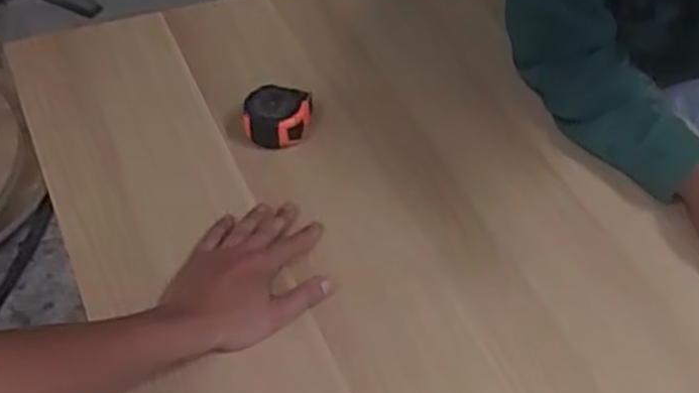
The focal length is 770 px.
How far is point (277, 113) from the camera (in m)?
0.798
